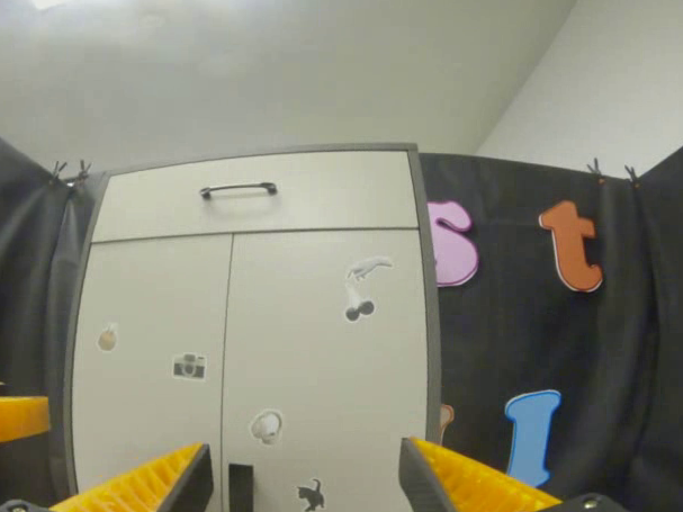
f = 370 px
What is the distance between the camera and the cabinet at <312, 333>? No need to be exact. About 43 cm.
At what distance from the camera does the surface at <514, 135> appear? No need to be exact. About 212 cm.
Which one is closer up, the surface at <374, 394> or the surface at <218, 208>? The surface at <374, 394>.
Say whether the surface at <34, 119> sits closer to the lens than the surface at <276, 334> does. Answer yes or no. No.
i need the depth for the surface at <201, 420>
No need to be exact. About 38 cm.
